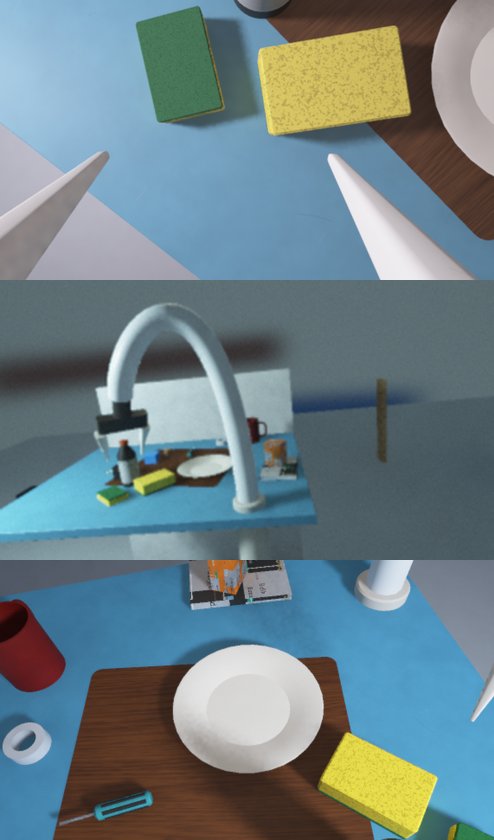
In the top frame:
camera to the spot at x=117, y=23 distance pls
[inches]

approximately 9.7 in

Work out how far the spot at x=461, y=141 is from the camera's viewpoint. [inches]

approximately 9.0 in

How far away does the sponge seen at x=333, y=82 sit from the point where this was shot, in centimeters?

approximately 20.7 cm

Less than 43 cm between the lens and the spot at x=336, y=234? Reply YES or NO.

YES

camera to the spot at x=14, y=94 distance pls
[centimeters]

approximately 24.9 cm

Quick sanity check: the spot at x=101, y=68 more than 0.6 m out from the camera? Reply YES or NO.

NO

